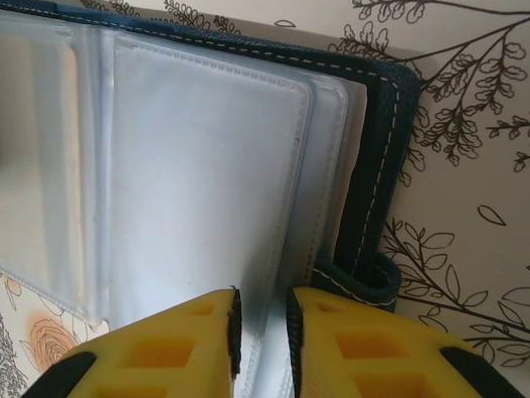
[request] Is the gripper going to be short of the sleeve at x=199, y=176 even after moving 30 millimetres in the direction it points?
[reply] No
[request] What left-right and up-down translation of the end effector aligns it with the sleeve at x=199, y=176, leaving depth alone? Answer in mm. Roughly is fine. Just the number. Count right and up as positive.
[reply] (-16, 28)
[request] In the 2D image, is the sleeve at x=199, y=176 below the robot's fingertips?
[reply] No
